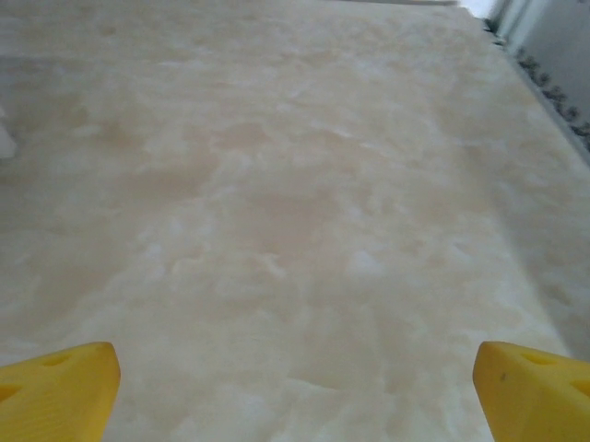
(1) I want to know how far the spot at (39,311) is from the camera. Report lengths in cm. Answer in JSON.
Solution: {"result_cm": 17.0}
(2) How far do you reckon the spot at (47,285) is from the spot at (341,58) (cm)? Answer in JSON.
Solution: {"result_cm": 28.3}
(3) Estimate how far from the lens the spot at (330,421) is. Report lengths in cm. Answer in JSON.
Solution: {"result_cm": 15.4}
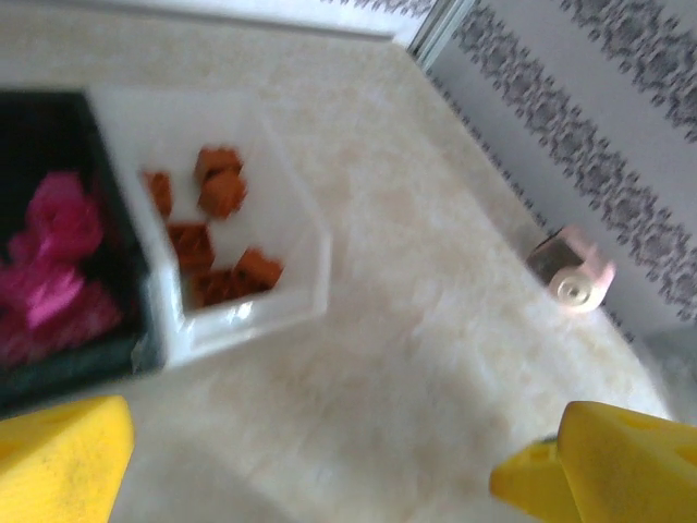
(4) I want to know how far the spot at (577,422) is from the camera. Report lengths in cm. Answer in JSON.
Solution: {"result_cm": 8.8}
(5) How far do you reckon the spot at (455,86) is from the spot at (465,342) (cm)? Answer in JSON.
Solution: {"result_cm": 49.7}
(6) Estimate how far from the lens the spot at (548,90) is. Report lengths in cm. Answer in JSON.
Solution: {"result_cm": 61.2}
